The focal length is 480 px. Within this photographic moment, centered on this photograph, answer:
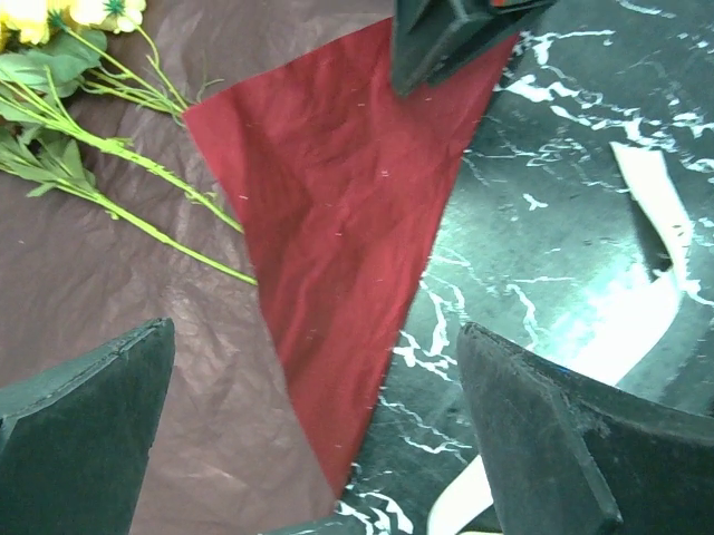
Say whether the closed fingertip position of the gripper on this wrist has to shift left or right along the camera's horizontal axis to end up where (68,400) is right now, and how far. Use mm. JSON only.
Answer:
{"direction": "left", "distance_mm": 39}

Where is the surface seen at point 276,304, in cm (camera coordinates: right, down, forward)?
(-5.9, 2.7, 34.6)

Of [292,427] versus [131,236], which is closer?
[292,427]

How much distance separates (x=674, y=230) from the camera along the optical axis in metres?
0.318

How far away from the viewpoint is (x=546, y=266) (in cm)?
33.6

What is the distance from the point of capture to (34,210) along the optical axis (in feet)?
1.336

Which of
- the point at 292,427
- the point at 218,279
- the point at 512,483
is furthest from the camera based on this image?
the point at 218,279

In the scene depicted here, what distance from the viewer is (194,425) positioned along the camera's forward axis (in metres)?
0.355

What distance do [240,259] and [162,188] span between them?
94 millimetres

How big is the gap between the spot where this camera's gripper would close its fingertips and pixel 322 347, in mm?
200

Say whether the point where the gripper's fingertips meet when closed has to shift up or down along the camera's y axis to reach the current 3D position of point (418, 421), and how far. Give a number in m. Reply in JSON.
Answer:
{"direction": "down", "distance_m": 0.087}

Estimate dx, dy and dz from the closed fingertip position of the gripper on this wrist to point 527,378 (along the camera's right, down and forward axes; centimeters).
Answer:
(4.9, 0.4, -4.7)

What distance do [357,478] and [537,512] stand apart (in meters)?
0.257

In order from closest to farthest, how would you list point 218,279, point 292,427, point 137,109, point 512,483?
1. point 512,483
2. point 292,427
3. point 218,279
4. point 137,109

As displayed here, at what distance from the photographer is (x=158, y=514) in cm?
34.9

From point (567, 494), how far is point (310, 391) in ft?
0.887

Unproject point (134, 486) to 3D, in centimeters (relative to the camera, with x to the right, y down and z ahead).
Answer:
(-5.5, 5.4, 11.4)

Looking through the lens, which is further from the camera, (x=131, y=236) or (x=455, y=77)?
(x=131, y=236)

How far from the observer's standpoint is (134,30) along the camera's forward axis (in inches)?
16.31

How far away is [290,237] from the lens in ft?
1.140

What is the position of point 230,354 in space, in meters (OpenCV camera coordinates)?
(-0.096, 0.067, 0.359)

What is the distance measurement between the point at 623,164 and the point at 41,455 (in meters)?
0.363

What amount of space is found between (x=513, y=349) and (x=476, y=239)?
237mm

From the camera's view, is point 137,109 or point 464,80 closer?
point 464,80

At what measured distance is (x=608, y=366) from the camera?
1.049 ft

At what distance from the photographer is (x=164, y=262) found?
379 mm

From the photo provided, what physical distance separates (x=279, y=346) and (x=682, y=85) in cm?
33.0
